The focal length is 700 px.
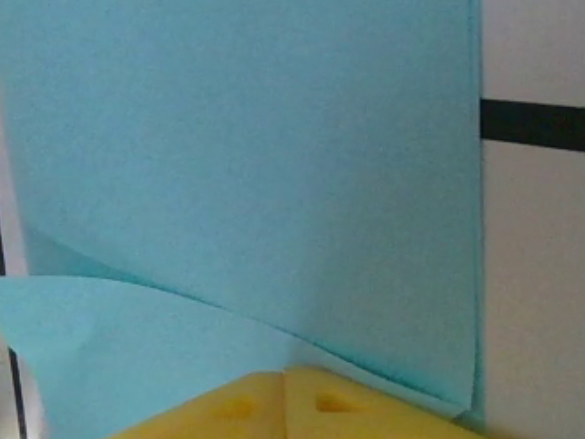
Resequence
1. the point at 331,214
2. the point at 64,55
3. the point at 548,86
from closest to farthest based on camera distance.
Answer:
1. the point at 548,86
2. the point at 331,214
3. the point at 64,55

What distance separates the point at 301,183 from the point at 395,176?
0.014 metres

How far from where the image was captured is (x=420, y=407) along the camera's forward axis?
0.083m

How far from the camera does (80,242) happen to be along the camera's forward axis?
12.9 centimetres

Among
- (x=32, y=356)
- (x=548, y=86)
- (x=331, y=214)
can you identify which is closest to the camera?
(x=548, y=86)

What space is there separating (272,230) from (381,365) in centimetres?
2.2

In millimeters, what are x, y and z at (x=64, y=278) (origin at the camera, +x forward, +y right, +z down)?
(126, -41, 10)

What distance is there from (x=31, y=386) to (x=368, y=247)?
0.107 m

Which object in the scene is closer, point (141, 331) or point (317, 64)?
point (317, 64)

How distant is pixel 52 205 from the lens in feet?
0.436

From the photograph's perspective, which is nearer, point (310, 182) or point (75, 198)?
point (310, 182)

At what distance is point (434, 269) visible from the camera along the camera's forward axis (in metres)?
0.077

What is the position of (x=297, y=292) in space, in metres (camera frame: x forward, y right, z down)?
(0.093, 0.001, 0.009)

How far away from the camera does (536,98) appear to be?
2.54 inches

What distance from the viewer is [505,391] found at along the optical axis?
0.075 metres

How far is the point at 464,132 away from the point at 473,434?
31mm

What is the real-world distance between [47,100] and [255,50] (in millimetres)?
55

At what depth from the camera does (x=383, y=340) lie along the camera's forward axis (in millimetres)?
85

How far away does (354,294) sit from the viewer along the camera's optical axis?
0.086 m

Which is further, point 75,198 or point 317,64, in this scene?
point 75,198

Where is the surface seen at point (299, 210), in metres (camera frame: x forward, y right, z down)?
(0.089, 0.001, -0.001)

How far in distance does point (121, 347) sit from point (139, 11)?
0.059 m

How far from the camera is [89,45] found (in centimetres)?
11.1
